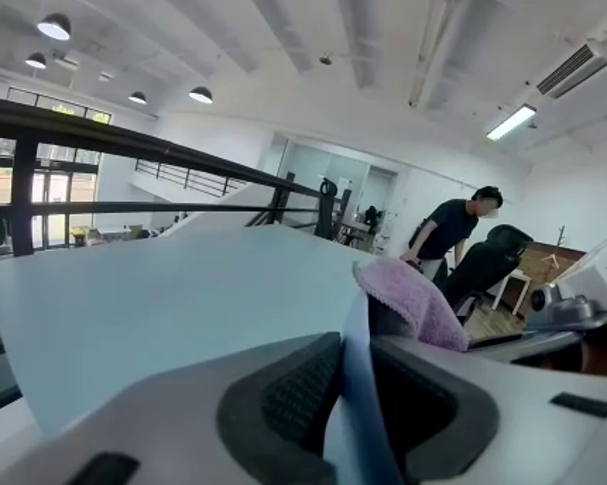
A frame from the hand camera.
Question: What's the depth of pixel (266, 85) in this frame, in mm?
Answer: 4210 mm

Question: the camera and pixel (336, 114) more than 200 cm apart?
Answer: Yep

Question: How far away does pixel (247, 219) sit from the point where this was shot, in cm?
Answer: 350.5 cm

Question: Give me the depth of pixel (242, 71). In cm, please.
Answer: 399.3 cm

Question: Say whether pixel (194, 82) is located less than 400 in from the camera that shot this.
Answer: Yep

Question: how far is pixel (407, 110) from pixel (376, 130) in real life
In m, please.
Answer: 0.759 m

